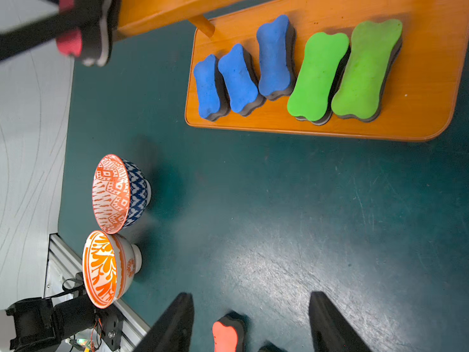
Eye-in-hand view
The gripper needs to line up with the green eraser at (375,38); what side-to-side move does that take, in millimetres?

Right: 100 millimetres

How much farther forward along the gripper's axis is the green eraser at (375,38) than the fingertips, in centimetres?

14.1 centimetres

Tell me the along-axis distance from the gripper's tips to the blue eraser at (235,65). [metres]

0.215 metres

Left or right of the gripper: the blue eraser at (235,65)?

Left

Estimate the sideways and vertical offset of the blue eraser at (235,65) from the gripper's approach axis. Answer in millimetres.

Left: 15 millimetres, up: 95 millimetres

